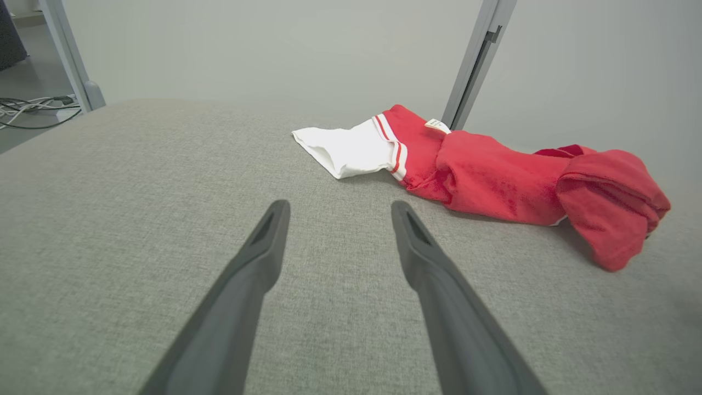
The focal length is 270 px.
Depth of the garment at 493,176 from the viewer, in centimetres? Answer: 23.4 cm
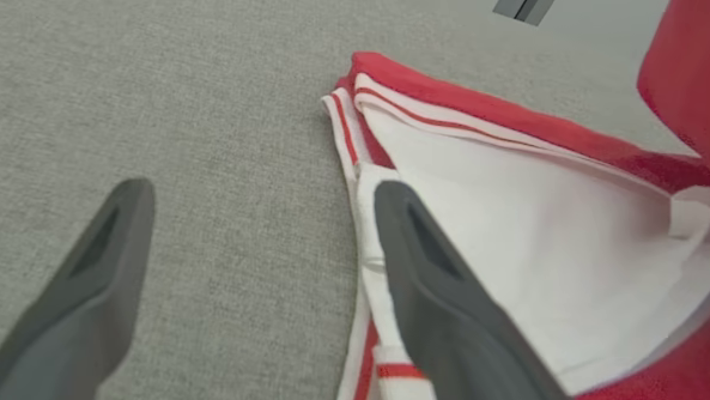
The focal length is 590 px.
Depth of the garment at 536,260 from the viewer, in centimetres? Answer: 22.4 cm
